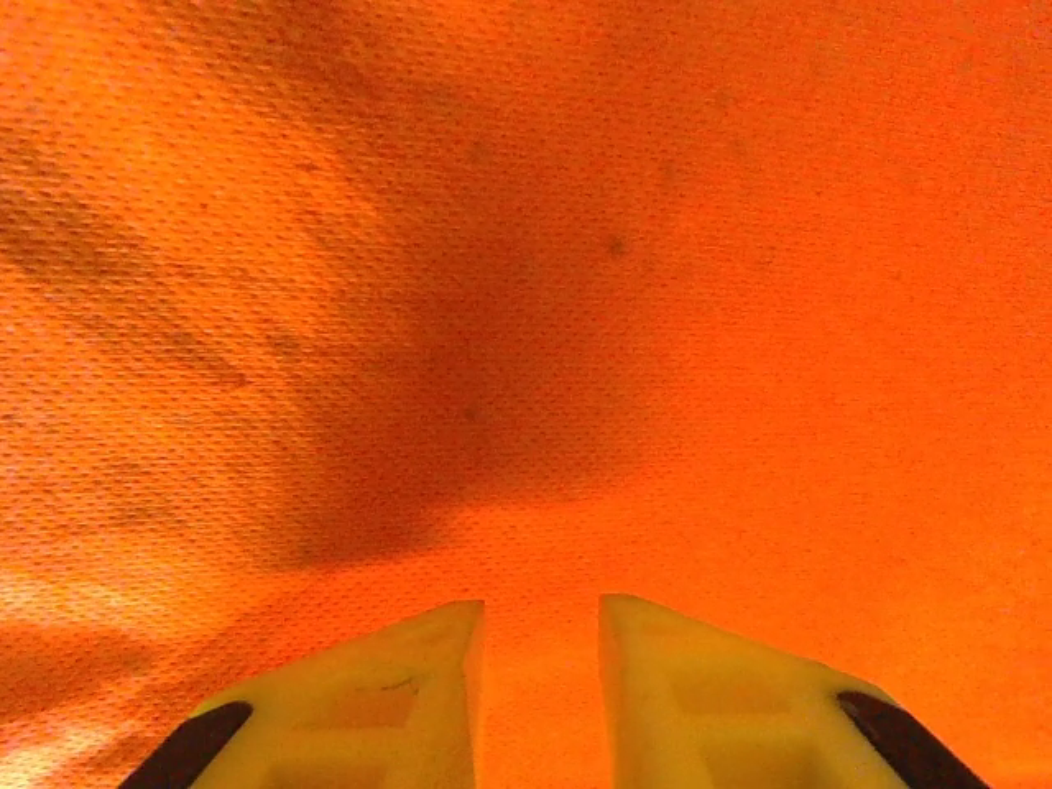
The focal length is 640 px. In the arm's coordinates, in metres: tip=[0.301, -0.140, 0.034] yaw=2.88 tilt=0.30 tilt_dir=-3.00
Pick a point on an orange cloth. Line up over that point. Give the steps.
Orange cloth: pixel (531, 308)
Going straight down, the gripper lands at: (514, 561)
Offset right in the image ≈ 0.004 m
Offset up in the image ≈ 0.043 m
Image right, in the arm's axes = (cos(yaw), sin(yaw)) = (cos(2.88), sin(2.88)) = (-0.966, 0.259)
Image up, in the arm's axes = (-sin(yaw), cos(yaw)) = (-0.259, -0.966)
Move = offset right × image right + offset up × image up = 0.004 × (-0.966, 0.259) + 0.043 × (-0.259, -0.966) = (-0.015, -0.041) m
Target = tip + move = (0.301, -0.140) + (-0.015, -0.041) = (0.286, -0.181) m
Length of the move = √((-0.015)² + (-0.041)²) = 0.044 m
Lined up before the move (within 0.02 m)? 0.044 ≥ 0.02, so no
